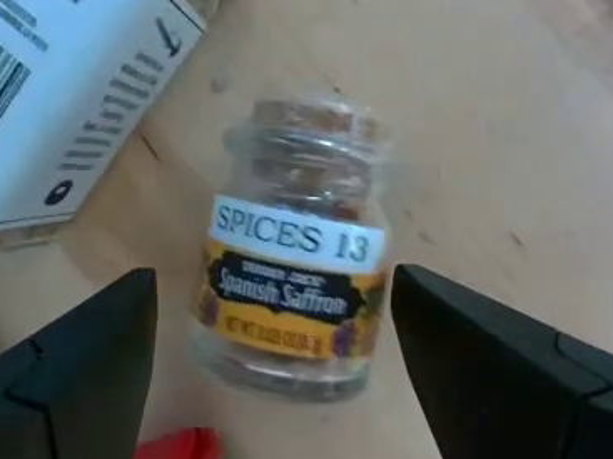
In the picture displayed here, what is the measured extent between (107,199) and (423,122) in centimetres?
8.6

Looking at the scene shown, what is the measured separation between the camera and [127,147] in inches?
5.66

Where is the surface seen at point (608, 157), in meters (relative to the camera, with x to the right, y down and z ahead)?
(0.069, -0.017, 0.135)

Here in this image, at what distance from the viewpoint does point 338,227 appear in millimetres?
101

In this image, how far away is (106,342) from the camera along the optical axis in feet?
0.240

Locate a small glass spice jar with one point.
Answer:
(291,294)

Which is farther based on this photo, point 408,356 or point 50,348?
point 408,356

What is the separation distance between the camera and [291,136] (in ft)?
0.348

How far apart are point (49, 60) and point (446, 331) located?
90mm

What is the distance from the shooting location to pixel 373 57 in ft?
0.451

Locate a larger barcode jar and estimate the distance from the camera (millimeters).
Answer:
[37, 57], 101 millimeters

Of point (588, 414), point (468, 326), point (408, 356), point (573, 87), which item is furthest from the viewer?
point (573, 87)

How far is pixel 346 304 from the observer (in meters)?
0.103

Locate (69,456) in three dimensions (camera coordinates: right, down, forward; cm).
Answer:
(-2.8, 2.7, 6.3)

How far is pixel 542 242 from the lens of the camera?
138mm

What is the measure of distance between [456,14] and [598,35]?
3.2 cm

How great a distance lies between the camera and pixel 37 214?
0.401 ft

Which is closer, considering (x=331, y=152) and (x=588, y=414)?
(x=588, y=414)

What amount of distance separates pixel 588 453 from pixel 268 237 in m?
0.057
